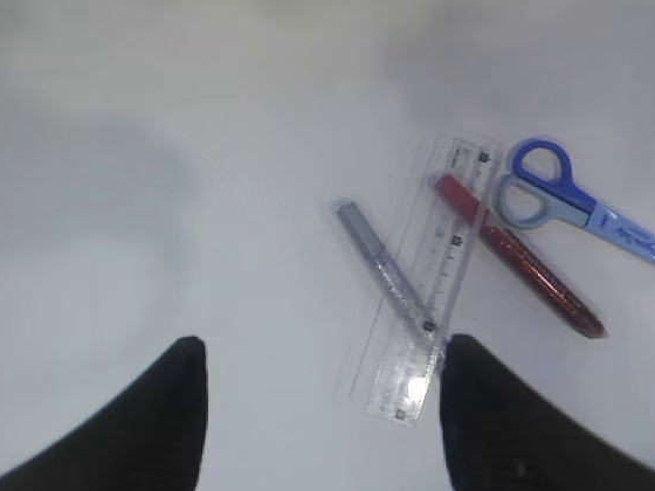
1. Estimate the camera's range to the ruler at (423,279). (in metres)
0.330m.
2. Estimate how far from the lens pixel (649,304) is. (in metres)
0.352m.
3. Depth of pixel (434,409) from the viewer, in metres?
0.333m.
4. What distance is pixel (426,333) from the camera at, in metres?
0.330m.
